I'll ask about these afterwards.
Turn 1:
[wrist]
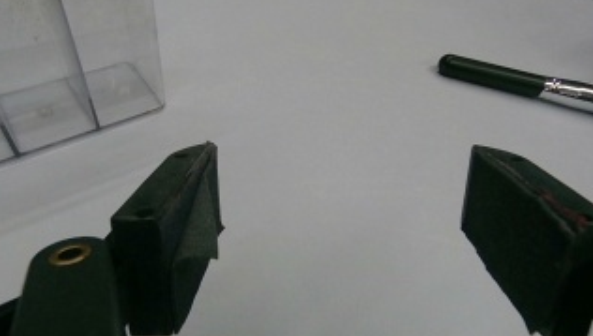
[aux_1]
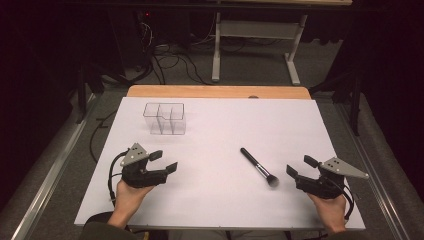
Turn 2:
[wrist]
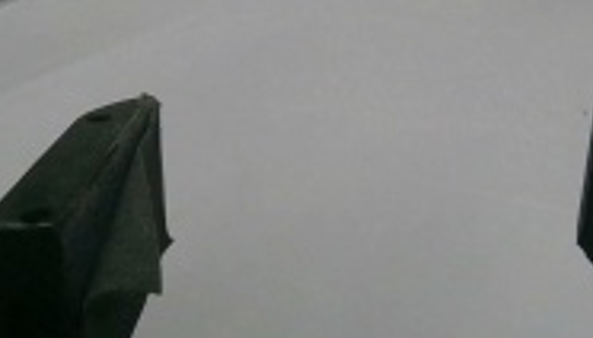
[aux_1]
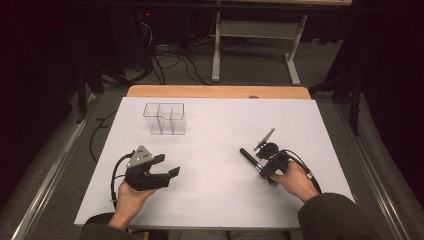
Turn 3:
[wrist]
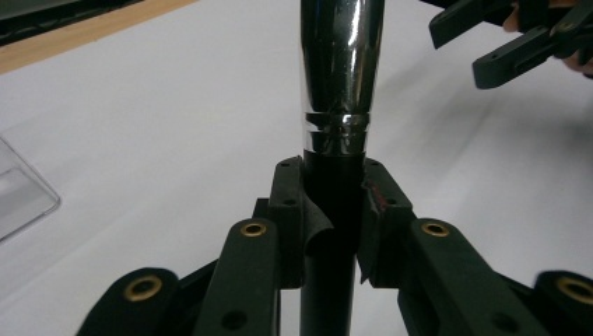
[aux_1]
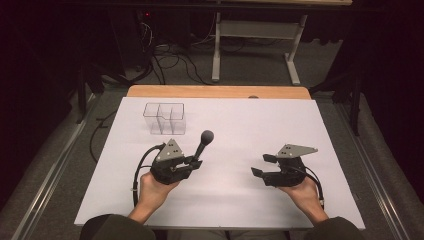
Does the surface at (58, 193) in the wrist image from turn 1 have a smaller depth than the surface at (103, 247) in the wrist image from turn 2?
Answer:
No.
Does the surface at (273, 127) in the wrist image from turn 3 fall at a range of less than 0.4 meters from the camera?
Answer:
Yes.
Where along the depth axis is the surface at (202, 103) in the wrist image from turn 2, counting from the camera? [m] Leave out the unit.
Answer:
0.216
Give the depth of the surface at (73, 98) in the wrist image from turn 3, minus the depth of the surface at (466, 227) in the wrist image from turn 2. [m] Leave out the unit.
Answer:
0.078
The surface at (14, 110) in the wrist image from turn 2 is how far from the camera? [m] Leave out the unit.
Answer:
0.206
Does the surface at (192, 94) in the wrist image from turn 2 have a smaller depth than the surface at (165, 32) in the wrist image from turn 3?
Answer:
Yes.
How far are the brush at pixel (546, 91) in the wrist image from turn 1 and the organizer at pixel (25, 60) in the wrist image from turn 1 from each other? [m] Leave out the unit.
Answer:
0.340
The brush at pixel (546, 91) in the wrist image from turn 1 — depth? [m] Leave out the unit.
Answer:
0.307
